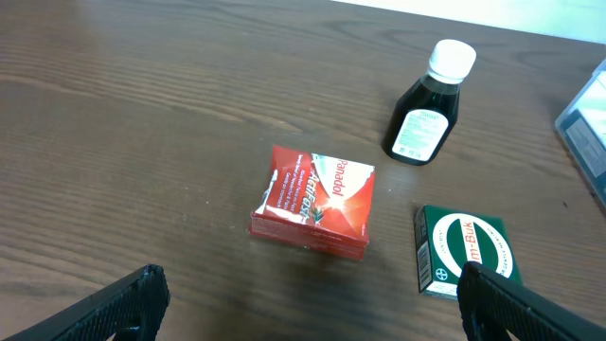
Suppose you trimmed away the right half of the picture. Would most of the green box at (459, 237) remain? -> No
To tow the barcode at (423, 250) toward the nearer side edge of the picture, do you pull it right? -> Yes
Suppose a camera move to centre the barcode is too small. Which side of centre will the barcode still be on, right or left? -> Right
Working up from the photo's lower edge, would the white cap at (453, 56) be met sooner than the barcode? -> No
